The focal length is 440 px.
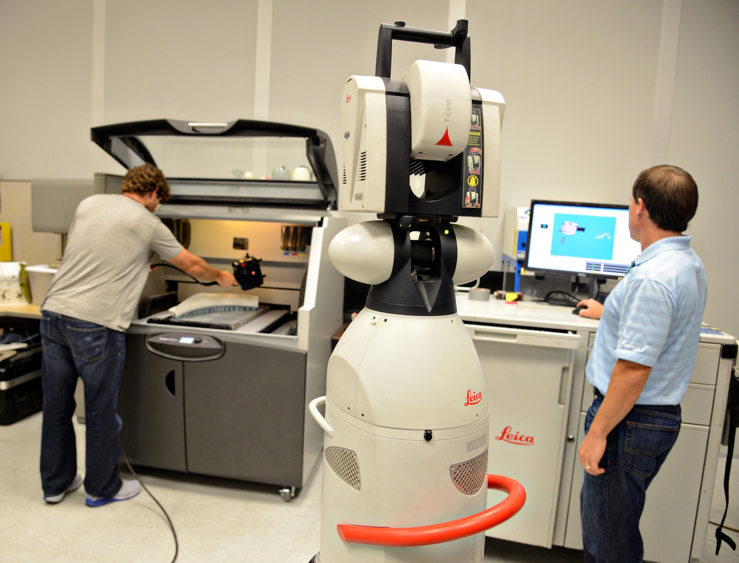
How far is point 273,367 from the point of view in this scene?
2.04 meters

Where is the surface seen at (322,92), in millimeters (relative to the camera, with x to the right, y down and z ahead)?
(-308, -1237, 2898)

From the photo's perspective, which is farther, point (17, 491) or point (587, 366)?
point (17, 491)

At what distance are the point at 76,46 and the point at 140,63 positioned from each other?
0.55 m

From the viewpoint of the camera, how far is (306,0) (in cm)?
285

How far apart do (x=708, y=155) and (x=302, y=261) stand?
95.5 inches

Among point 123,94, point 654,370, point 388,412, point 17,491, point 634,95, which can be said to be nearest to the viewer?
point 388,412

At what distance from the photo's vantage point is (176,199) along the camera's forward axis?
2.53 m

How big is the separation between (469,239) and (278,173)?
5.94 ft

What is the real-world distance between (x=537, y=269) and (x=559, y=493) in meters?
1.02

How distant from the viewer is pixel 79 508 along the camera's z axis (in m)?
2.04

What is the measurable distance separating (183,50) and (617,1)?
274cm

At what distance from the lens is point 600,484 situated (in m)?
1.32

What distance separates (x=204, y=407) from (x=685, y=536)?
6.90ft

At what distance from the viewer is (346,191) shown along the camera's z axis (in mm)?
917

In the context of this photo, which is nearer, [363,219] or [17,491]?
[17,491]

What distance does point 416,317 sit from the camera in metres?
0.86

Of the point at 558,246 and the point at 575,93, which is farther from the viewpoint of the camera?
the point at 575,93

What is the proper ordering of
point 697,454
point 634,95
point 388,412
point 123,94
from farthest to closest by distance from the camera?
point 123,94
point 634,95
point 697,454
point 388,412

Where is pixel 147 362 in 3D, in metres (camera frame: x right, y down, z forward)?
(-1.07, 0.39, 2.15)

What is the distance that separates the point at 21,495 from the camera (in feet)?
6.93

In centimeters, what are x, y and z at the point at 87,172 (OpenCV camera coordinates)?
(-211, -82, 332)

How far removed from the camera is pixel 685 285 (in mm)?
1175
